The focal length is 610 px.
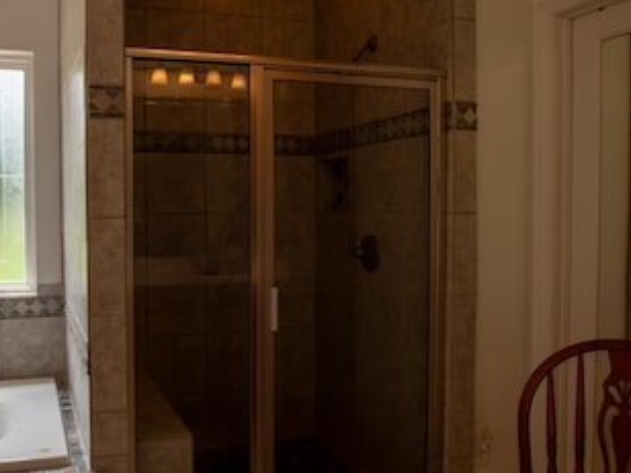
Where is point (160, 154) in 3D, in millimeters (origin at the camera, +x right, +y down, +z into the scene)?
(-545, -288, 2066)

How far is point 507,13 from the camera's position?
246 centimetres

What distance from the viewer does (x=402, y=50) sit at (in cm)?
263

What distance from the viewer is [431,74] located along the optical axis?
7.82 feet

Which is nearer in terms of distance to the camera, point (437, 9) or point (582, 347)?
point (582, 347)

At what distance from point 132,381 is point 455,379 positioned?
123 centimetres

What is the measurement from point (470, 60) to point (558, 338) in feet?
3.58

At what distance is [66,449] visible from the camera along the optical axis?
76.4 inches

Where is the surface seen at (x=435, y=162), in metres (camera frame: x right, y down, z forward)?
(0.43, -0.28, 2.43)

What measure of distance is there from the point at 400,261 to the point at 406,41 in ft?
2.96

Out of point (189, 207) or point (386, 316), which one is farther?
point (386, 316)

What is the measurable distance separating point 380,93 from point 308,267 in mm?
711

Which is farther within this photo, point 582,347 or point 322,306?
point 322,306

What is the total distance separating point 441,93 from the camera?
2.40 metres

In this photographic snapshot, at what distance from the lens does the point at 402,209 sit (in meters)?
2.52

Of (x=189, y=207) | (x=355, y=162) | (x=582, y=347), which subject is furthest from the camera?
(x=355, y=162)

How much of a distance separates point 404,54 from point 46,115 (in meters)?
1.60

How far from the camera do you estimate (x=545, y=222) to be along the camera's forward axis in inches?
98.2

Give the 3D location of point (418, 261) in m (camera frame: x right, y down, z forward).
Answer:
(0.38, 0.09, 2.50)

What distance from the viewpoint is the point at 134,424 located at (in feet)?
6.33

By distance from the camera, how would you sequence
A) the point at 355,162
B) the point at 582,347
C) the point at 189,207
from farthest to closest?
the point at 355,162 → the point at 189,207 → the point at 582,347

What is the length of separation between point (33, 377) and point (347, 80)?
1.88 m

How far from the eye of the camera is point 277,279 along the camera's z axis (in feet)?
7.32
